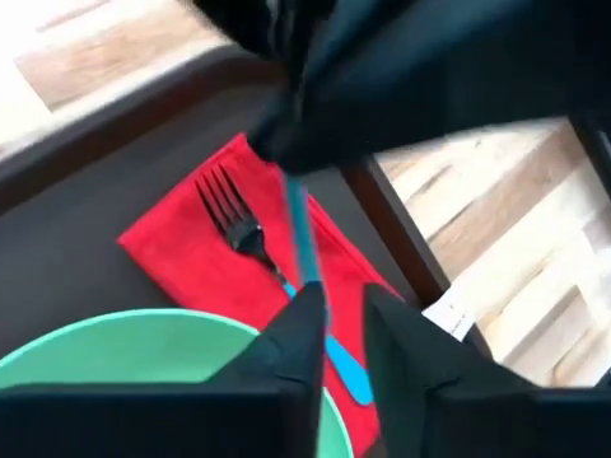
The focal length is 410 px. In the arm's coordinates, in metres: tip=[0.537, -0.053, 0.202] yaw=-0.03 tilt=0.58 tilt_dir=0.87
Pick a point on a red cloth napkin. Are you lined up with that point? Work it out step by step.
Red cloth napkin: pixel (219, 281)
Where the gripper would land: (349, 304)
Offset right in the picture ≈ -0.005 m
Offset up in the picture ≈ 0.003 m
Picture right, in the arm's axes = (cos(yaw), sin(yaw)) = (cos(-0.03), sin(-0.03)) = (1.000, -0.030)
Picture up, in the arm's axes = (-sin(yaw), cos(yaw)) = (0.030, 1.000)
Move = offset right · picture right + offset up · picture up = -0.005 · (1.000, -0.030) + 0.003 · (0.030, 1.000) = (-0.005, 0.003) m
New position = tip + move = (0.537, -0.053) + (-0.005, 0.003) = (0.532, -0.050) m
Length of the move = √((-0.005)² + 0.003²) = 0.006 m
Lined up (within 0.02 m)? 0.006 < 0.02, so yes
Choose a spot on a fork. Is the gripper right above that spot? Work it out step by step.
Fork: pixel (233, 218)
Where the gripper would land: (349, 304)
Offset right in the picture ≈ 0.004 m
Offset up in the picture ≈ 0.046 m
Picture right, in the arm's axes = (cos(yaw), sin(yaw)) = (cos(-0.03), sin(-0.03)) = (1.000, -0.030)
Picture up, in the arm's axes = (-sin(yaw), cos(yaw)) = (0.030, 1.000)
Move = offset right · picture right + offset up · picture up = 0.004 · (1.000, -0.030) + 0.046 · (0.030, 1.000) = (0.005, 0.046) m
New position = tip + move = (0.537, -0.053) + (0.005, 0.046) = (0.542, -0.007) m
Length of the move = √(0.005² + 0.046²) = 0.046 m
Lined up (within 0.02 m)? 0.046 ≥ 0.02, so no
